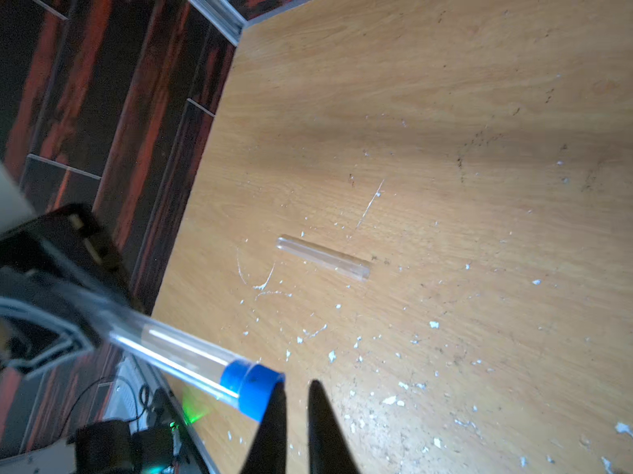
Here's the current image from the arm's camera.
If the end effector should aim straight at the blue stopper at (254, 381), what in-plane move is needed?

Left by 0.5 in, up by 0.3 in.

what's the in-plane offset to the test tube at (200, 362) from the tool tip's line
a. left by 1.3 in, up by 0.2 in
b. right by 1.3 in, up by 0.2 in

a

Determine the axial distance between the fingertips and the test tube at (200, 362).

0.3 in.

